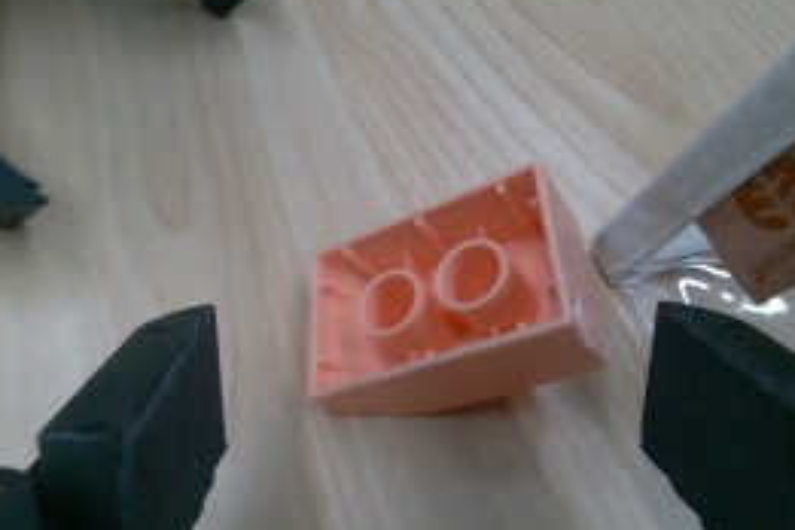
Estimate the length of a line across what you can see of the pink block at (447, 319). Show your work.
Real size ~ 3.7 cm
Edge pixels: (416, 213), (471, 400)
Size in the image = sqrt((471 - 416)**2 + (400 - 213)**2) = 195 px
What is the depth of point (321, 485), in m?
0.116
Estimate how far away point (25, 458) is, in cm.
11.5
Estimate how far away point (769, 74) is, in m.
0.094
